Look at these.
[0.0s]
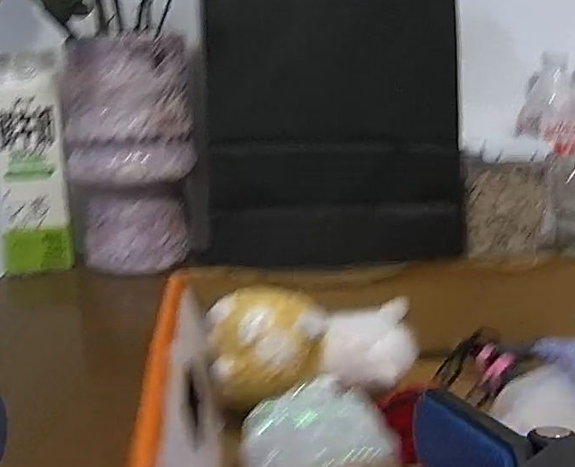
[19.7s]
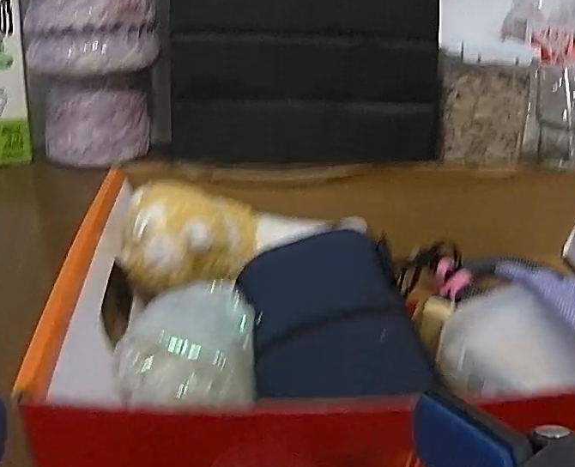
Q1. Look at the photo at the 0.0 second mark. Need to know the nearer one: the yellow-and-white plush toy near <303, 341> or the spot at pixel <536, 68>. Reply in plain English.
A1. The yellow-and-white plush toy near <303, 341> is nearer.

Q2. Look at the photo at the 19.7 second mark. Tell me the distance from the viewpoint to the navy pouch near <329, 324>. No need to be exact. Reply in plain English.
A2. Somewhere near 255 millimetres.

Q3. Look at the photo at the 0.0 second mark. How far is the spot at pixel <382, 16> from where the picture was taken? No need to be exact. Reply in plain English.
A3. Roughly 607 millimetres.

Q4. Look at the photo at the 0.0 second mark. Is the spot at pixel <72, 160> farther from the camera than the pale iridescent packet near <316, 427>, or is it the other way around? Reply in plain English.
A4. The more distant is the spot at pixel <72, 160>.

